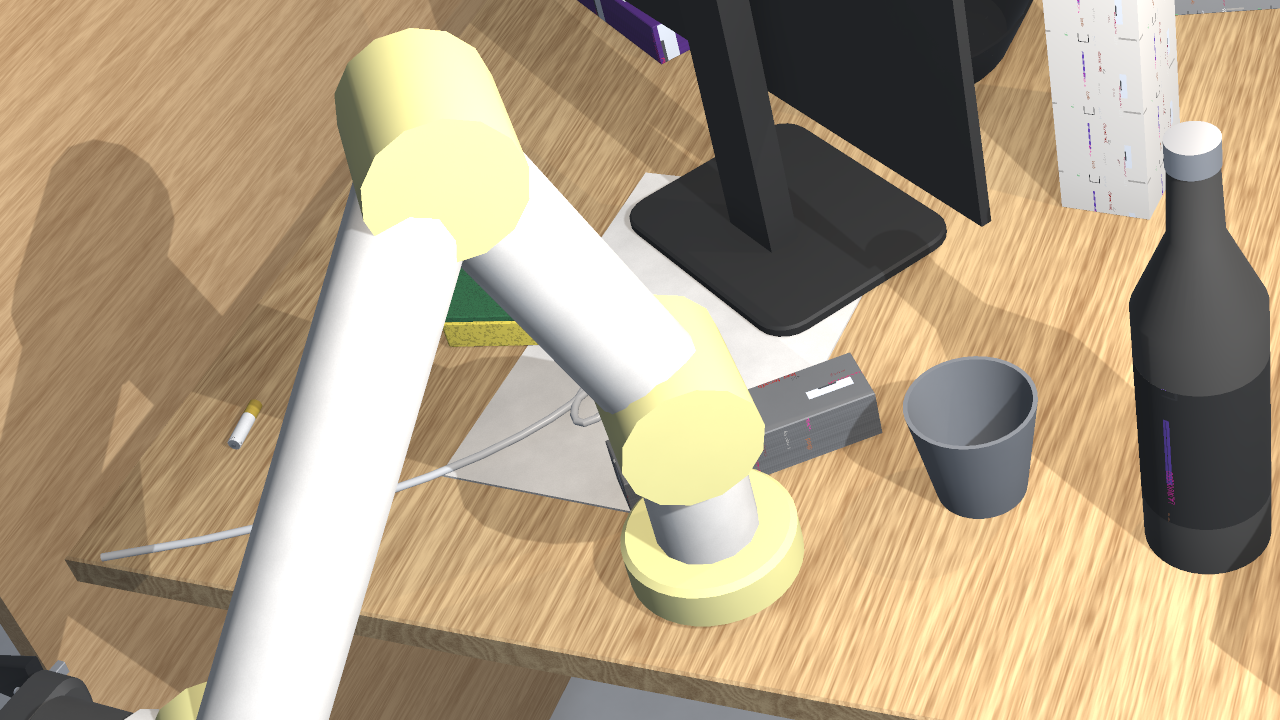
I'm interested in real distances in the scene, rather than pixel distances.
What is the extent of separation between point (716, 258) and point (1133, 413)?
35.2cm

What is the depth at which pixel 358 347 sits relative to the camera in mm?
1023

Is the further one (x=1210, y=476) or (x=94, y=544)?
(x=94, y=544)

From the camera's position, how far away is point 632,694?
2.38 m

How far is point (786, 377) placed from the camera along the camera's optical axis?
4.468ft

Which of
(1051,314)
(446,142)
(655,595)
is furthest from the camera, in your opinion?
(1051,314)

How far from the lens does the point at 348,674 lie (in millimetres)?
1963

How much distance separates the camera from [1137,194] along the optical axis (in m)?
1.45

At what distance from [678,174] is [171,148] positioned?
1.362ft

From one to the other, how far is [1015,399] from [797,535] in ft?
0.54

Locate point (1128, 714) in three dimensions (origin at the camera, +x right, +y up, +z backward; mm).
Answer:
(281, -204, -1148)

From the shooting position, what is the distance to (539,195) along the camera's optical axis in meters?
1.07

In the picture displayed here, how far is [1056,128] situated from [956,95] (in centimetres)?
26.1

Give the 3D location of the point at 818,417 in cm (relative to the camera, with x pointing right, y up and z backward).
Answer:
(11.9, -3.8, -133.1)

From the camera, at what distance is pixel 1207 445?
113.8 cm

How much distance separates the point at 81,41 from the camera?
1.52 metres

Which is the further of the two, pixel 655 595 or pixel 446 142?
pixel 655 595
